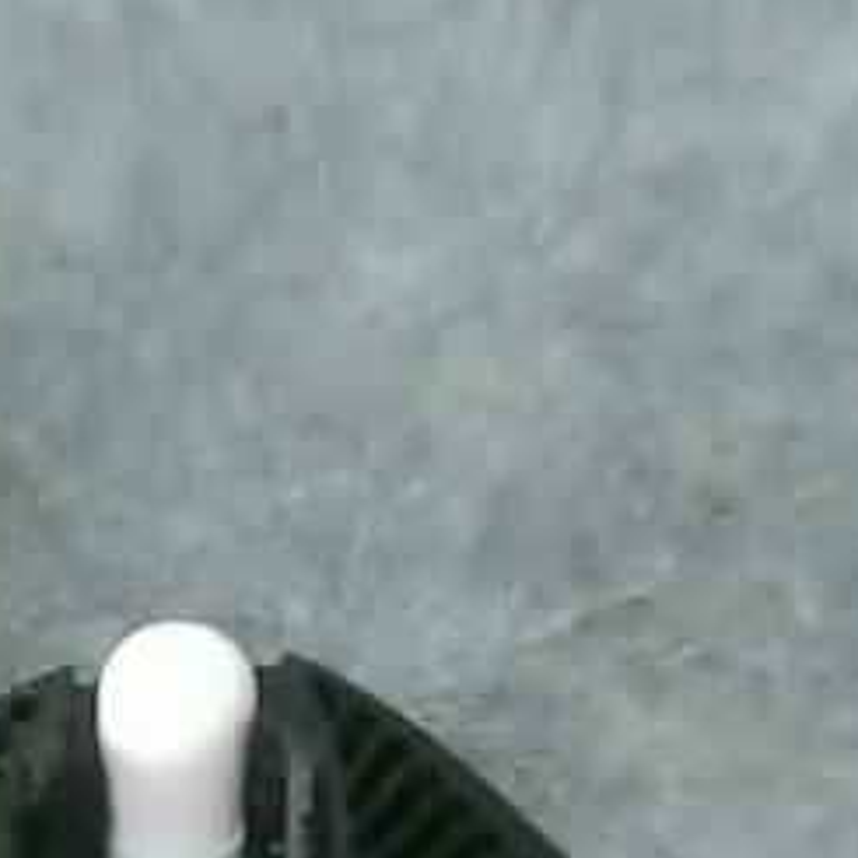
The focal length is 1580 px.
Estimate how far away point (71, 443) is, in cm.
19.0
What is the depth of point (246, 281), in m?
0.186
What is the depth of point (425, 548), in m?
0.192
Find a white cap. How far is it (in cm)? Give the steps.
Pixel: (176, 730)
Endpoints: (176, 625), (176, 856)
Apparent size = 856 - 625 = 231 px
True size ≈ 1.9 cm
Distance from the camera = focal length · true size / apparent size = 1580 · 1.9 / 231 = 13.0 cm
